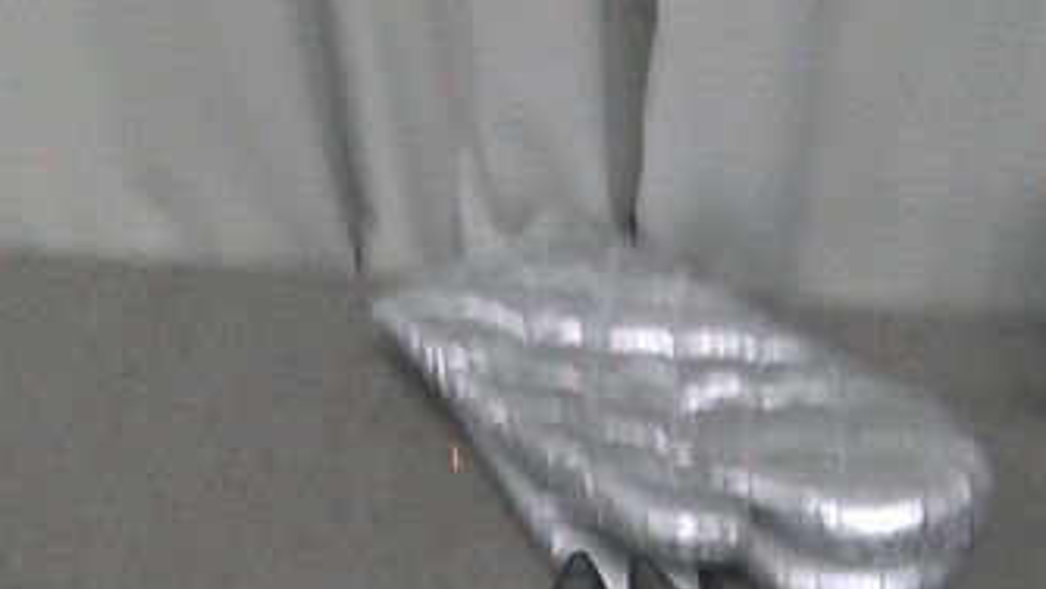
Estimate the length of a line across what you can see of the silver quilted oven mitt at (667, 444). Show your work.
Real span ≈ 27.8 cm
Endpoints: (383, 297), (945, 587)
Span in the image = √((945 − 383)² + (587 − 297)²) = 632 px
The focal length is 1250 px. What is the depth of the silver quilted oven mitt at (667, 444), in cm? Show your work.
Depth = focal length × real span ÷ span in the image = 1250 × 27.8 ÷ 632 = 55.0 cm
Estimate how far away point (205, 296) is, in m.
0.669
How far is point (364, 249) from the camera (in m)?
0.692
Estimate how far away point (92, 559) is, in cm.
50.0
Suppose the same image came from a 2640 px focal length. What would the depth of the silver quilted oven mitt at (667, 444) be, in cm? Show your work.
Depth = focal length × real span ÷ span in the image = 2640 × 27.8 ÷ 632 = 116.1 cm
